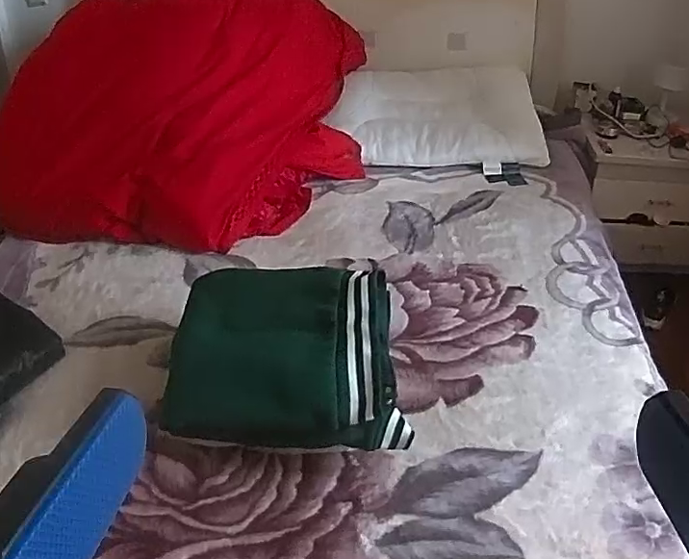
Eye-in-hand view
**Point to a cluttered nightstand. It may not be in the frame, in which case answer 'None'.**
(664, 187)

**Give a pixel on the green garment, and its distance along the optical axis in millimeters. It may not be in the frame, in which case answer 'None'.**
(283, 361), 576 mm

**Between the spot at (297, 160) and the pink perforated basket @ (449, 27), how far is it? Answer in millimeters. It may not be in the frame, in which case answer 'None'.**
None

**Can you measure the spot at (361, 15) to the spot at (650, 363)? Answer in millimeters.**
898 mm

